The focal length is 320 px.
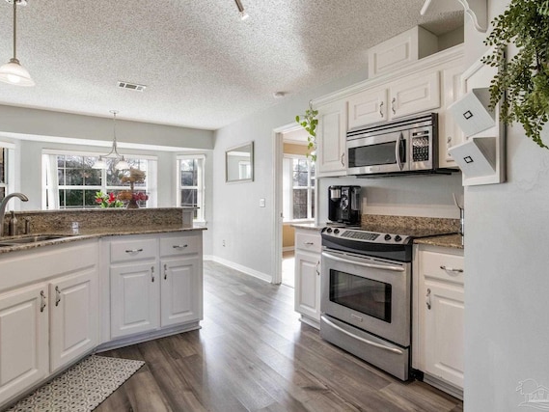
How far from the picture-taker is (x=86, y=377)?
6.68 feet

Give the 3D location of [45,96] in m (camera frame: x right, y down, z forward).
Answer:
(-2.98, -1.42, 4.04)

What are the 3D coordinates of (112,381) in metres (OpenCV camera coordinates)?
(-1.04, 1.12, 2.00)

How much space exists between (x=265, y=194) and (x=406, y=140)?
2.51 metres

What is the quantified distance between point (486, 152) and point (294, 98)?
336 cm

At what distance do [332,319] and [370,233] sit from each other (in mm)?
810

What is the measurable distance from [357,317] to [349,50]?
226 centimetres

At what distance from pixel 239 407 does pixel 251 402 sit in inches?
3.0

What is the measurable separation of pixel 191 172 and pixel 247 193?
1.87m

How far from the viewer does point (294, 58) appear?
3.01m

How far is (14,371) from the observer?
1694 millimetres

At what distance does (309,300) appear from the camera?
9.70 feet

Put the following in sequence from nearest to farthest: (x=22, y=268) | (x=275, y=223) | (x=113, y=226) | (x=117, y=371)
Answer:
(x=22, y=268), (x=117, y=371), (x=113, y=226), (x=275, y=223)

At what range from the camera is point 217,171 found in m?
5.95

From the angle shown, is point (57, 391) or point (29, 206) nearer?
point (57, 391)

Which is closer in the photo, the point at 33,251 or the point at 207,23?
the point at 33,251

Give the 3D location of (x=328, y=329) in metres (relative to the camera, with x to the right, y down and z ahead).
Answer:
(0.44, 1.00, 2.62)

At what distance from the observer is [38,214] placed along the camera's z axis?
2521mm

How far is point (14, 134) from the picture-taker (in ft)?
14.6

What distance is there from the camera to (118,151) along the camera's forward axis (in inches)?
230

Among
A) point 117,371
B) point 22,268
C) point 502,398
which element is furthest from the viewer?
point 117,371

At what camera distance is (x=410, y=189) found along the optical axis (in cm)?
276

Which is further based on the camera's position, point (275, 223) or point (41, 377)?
point (275, 223)
